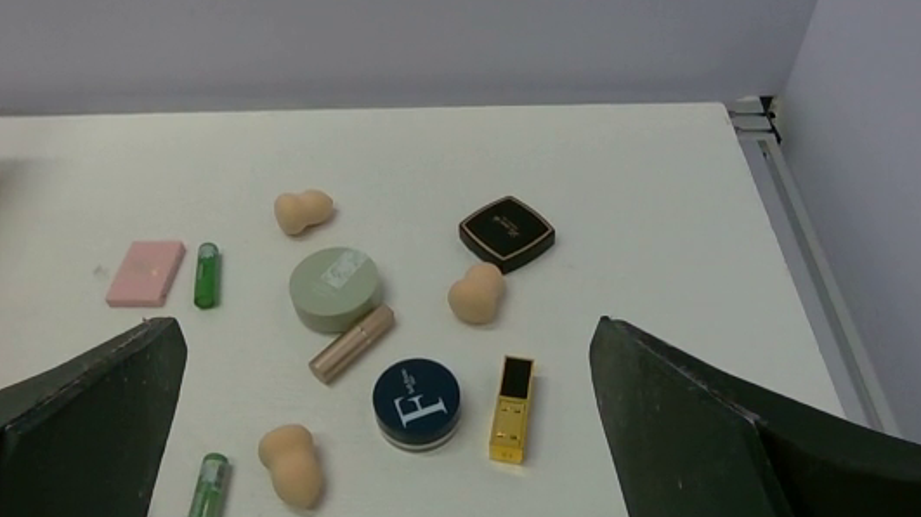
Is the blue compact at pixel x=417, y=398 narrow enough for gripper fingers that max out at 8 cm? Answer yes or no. Yes
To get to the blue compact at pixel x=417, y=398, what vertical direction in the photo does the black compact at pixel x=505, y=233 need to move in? down
